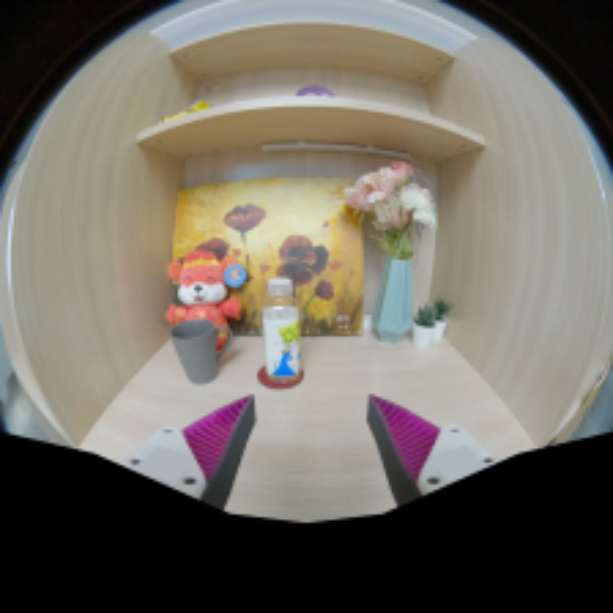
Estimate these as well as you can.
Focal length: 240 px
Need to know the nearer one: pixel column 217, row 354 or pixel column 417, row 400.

Between pixel column 217, row 354 and pixel column 417, row 400, the one closer to the camera is pixel column 417, row 400.

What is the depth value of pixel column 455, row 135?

From the lens, pixel column 455, row 135 is about 312 millimeters away.

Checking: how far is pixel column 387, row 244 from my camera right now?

The picture puts pixel column 387, row 244 at a depth of 508 millimeters.

